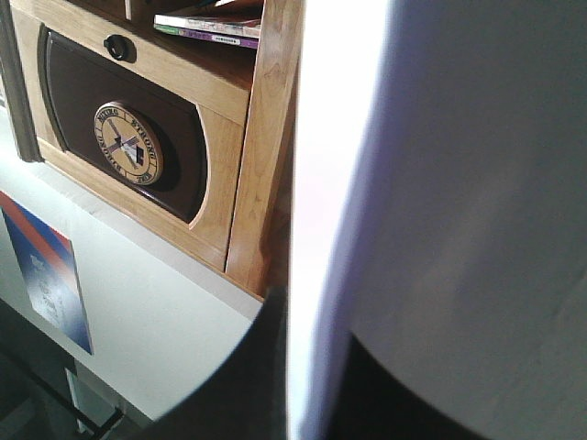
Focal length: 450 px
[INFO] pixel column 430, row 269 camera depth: 22.8 centimetres
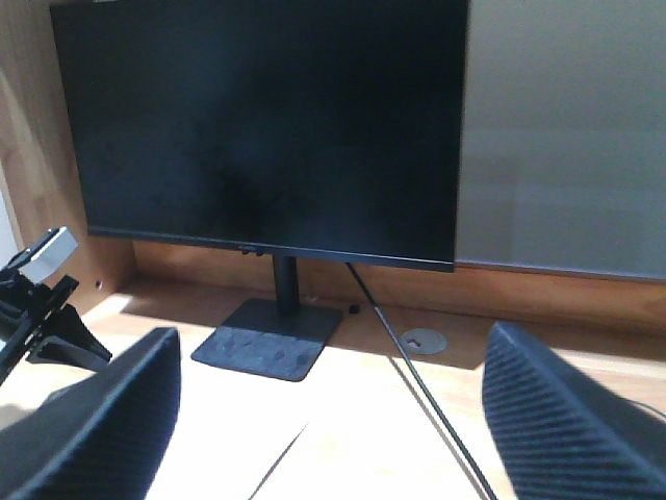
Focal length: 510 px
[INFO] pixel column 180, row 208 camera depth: 71.1 centimetres
